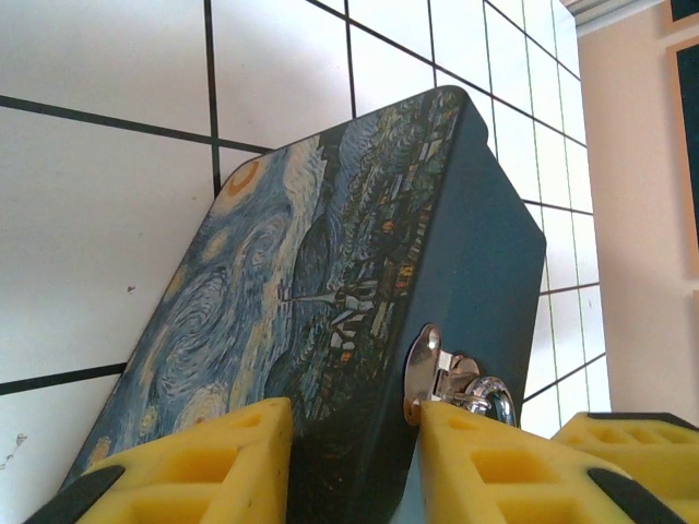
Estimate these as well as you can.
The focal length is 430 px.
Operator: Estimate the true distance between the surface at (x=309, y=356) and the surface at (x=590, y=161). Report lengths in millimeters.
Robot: 708
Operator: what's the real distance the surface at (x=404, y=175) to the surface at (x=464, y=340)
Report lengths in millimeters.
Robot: 48
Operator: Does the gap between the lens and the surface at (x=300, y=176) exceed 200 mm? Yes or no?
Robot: no
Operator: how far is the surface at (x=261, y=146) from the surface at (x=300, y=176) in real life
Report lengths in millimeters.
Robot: 79
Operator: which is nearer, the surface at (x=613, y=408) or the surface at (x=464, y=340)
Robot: surface at (x=464, y=340)
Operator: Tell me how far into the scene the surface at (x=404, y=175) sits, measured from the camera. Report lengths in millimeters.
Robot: 121
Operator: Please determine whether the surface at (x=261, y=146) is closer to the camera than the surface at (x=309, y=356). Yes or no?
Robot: no
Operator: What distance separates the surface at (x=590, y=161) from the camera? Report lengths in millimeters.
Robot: 670
